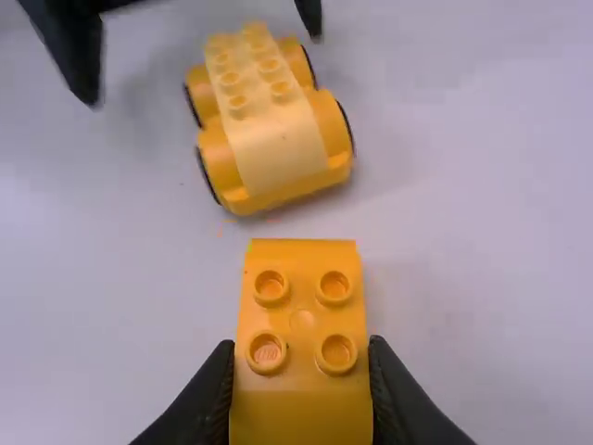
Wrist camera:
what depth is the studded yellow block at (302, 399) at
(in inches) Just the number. 3.3
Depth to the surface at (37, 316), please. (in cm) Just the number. 15.1
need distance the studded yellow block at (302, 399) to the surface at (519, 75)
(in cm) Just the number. 18.6
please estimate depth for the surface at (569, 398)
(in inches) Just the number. 4.1
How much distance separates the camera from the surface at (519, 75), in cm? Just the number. 18.0
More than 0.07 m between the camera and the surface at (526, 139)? yes
